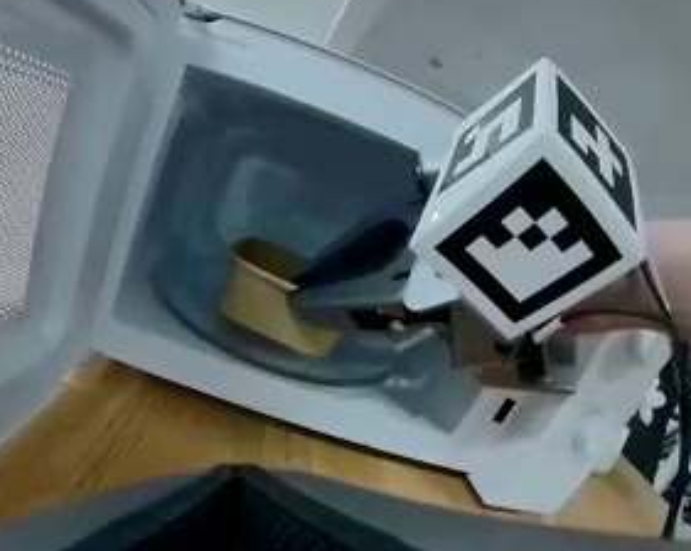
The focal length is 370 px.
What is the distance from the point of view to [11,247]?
0.359 feet

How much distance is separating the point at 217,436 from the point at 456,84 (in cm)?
550.0

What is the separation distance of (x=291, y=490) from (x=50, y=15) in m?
0.165

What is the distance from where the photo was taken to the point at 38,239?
126 mm

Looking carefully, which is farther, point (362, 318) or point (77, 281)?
point (362, 318)

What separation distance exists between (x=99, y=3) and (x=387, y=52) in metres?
5.157

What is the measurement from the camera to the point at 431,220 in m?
0.147

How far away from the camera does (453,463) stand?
0.298 m

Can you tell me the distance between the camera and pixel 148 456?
0.590 feet

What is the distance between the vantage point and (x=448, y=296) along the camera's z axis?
167 millimetres

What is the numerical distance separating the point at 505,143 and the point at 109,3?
0.153 m

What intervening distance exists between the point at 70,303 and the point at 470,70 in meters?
5.163

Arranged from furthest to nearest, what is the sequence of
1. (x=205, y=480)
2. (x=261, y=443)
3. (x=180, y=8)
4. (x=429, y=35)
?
1. (x=429, y=35)
2. (x=261, y=443)
3. (x=180, y=8)
4. (x=205, y=480)

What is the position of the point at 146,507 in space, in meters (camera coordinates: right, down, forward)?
(-0.045, 0.058, 0.072)

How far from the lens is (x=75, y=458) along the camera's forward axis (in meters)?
0.149

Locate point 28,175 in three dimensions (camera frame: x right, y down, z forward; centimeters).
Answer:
(-12.0, -4.1, 10.6)

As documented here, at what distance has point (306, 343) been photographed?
269 mm

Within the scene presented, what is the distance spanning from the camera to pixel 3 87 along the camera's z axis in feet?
0.251

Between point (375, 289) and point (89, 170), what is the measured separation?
15.7cm

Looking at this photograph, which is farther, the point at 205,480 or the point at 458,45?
the point at 458,45

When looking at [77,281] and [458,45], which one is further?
[458,45]

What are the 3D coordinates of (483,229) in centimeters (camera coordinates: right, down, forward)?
(4.9, -1.6, 13.6)

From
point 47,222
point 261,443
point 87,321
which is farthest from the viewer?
point 261,443
